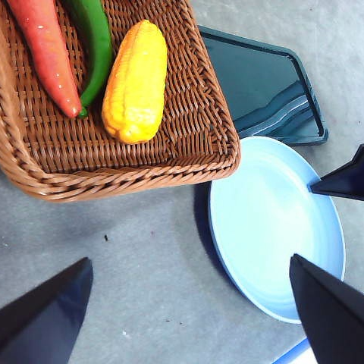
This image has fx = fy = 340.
the corn located at (135, 80) target offset from fingertips - left by 0.05 m, up by 0.05 m, forward by 0.18 m
the orange-red carrot located at (46, 53) target offset from fingertips - left by 0.11 m, up by 0.07 m, forward by 0.17 m
the dark tray located at (262, 84) target offset from fingertips - right by 0.10 m, up by 0.03 m, forward by 0.40 m
